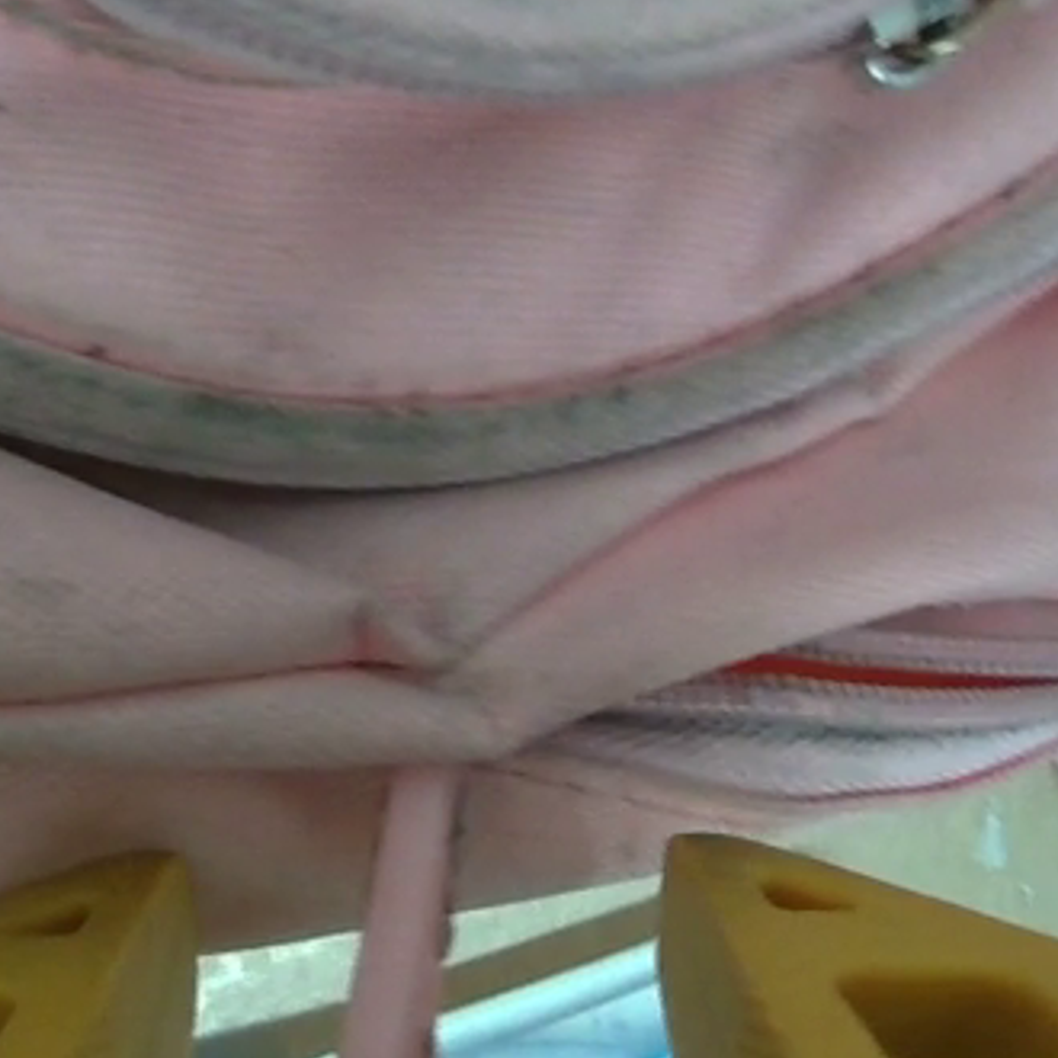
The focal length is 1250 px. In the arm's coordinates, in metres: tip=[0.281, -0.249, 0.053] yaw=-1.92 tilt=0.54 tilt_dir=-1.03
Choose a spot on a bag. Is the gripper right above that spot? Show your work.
Bag: at (354, 229)
Where the gripper would land: (414, 896)
Gap right in the picture ≈ -0.009 m
Gap up in the picture ≈ 0.049 m
Picture right, in the arm's axes = (cos(yaw), sin(yaw)) = (cos(-1.92), sin(-1.92)) = (-0.342, -0.940)
Picture up, in the arm's axes = (-sin(yaw), cos(yaw)) = (0.940, -0.342)
Move = gap right × picture right + gap up × picture up = -0.009 × (-0.342, -0.940) + 0.049 × (0.940, -0.342) = (0.049, -0.008) m
Goal = tip + move = (0.281, -0.249) + (0.049, -0.008) = (0.330, -0.257) m
Distance to move = √(0.049² + (-0.008)²) = 0.050 m
Lined up (within 0.02 m)? 0.050 ≥ 0.02, so no
